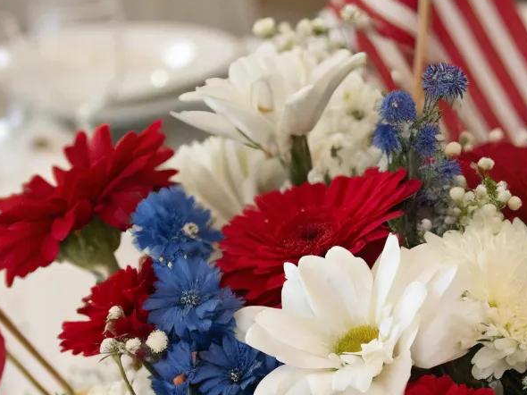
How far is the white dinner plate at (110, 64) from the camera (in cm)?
155.9
